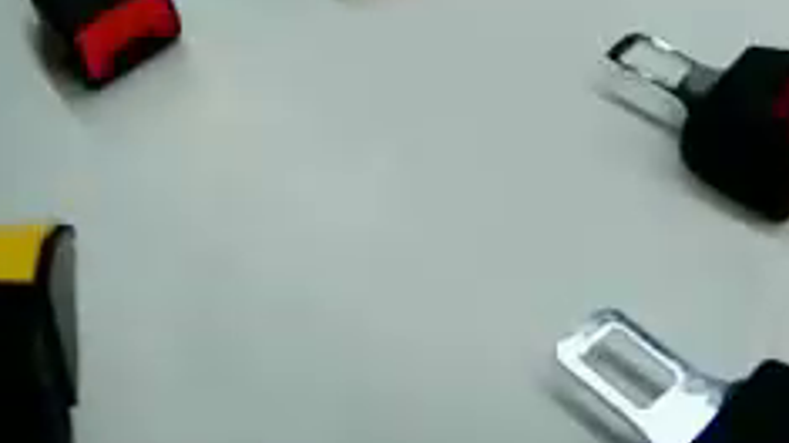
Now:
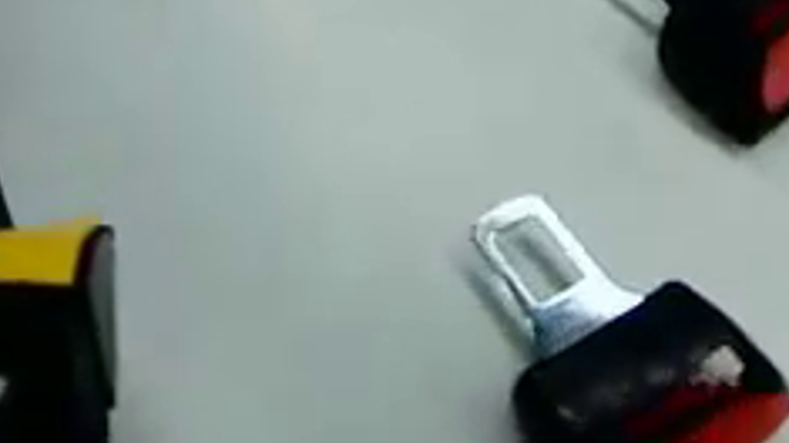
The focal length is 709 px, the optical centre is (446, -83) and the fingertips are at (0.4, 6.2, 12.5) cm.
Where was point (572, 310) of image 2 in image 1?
[676, 413]
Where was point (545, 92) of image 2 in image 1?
[580, 203]
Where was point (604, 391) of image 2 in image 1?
out of view
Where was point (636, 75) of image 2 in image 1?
[662, 173]
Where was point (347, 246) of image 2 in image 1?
[427, 388]
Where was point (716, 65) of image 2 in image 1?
[740, 153]
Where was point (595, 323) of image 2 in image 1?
[704, 419]
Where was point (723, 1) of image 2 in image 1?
[735, 91]
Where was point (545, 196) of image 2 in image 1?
[618, 308]
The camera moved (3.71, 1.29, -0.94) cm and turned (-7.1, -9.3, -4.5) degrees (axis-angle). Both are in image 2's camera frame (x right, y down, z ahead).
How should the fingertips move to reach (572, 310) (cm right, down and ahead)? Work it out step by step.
Match in image 1: (676, 413)
Lens distortion: too large to triangulate
Depth: about 15.0 cm
Right of the camera: about 3.0 cm
Down from the camera: about 9.5 cm
From the fingertips = (right, down, depth) - fingertips = (3.0, 9.5, 15.0) - (0.4, 6.2, 12.5) = (2.6, 3.3, 2.5) cm
Between the fingers? no
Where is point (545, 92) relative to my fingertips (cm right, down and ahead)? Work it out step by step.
Match in image 1: (580, 203)
Lens distortion: large, but it mostly cancels out here
Without the rotation = (580, 203) rotated by (7.1, 9.3, 4.5) degrees = (676, 129)
Shift in x = 676 - 545 = 131 px
Pixels from centre = 676 - 446 = 230 px
Depth = (focal length * move right - pixels from centre * move ahead) / shift = (709 * 3.71 - 230 * (-0.94)) / 131 = (2630.39 - (-216.2)) / 131 = 2846.59 / 131 = 21.7 cm
Right of the camera = (x - centre x) * depth / focal length = (545 - 446) * 21.7 / 709 = 3.0 cm
Down from the camera = (y - centre y) * depth / focal length = (92 - (-83)) * 21.7 / 709 = 5.4 cm
From the fingertips = (right, down, depth) - fingertips = (3.0, 5.4, 21.7) - (0.4, 6.2, 12.5) = (2.6, -0.8, 9.2) cm
Between the fingers? no
